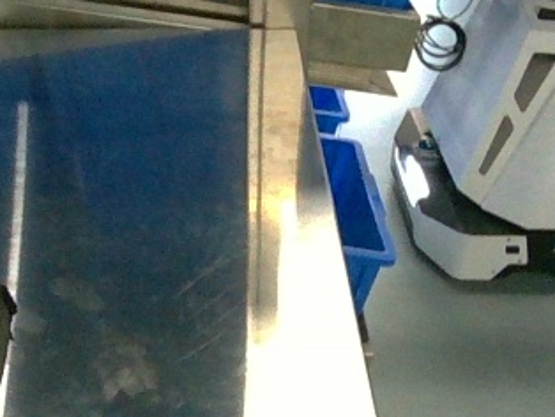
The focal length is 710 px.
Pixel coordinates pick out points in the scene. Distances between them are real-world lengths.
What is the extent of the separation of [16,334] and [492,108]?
1.29 m

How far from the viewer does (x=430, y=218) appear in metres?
1.58

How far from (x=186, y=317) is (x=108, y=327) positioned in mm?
42

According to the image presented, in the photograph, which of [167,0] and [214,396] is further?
[167,0]

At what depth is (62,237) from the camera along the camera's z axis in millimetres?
439

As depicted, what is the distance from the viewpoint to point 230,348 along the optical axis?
372 mm

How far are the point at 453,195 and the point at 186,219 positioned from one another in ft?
4.12

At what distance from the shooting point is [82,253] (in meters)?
0.43

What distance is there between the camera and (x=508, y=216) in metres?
1.54

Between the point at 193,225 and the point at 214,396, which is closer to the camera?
the point at 214,396

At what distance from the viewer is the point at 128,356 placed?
1.192ft

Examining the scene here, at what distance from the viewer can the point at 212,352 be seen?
369mm

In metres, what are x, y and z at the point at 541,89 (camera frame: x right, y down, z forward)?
(0.529, -0.242, 1.445)

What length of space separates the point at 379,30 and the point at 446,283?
0.95 m

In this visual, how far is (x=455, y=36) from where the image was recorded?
167.7 centimetres

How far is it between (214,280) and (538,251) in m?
1.28

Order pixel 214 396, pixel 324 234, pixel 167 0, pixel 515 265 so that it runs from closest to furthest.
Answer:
pixel 214 396
pixel 324 234
pixel 167 0
pixel 515 265

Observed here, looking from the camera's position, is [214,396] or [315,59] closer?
[214,396]

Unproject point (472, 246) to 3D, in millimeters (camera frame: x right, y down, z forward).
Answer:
(407, 77, 1532)

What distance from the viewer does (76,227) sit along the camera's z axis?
449mm

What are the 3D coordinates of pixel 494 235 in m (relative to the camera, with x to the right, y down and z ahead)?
(0.449, 0.055, 1.523)

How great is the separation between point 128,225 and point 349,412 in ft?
0.62

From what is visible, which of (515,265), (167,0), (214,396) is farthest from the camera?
(515,265)
